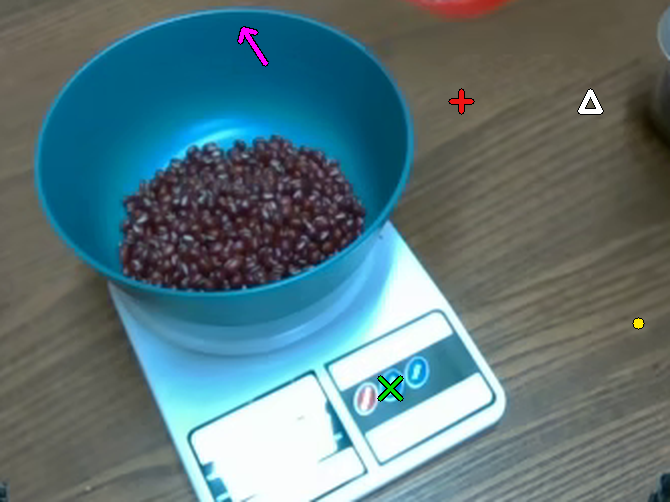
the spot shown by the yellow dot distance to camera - 36 cm
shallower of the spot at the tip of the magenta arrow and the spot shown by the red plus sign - the spot at the tip of the magenta arrow
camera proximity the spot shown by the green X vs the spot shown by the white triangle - the spot shown by the green X
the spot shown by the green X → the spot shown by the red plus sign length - 22 cm
